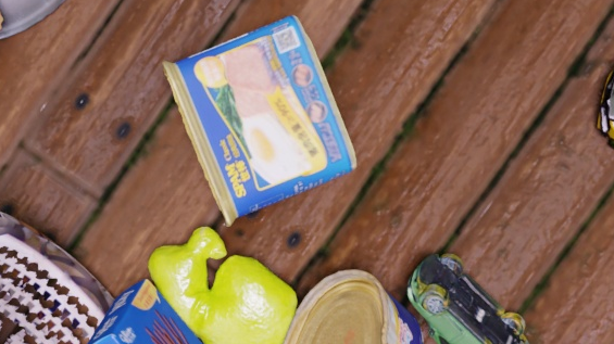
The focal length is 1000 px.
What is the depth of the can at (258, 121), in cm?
58.6
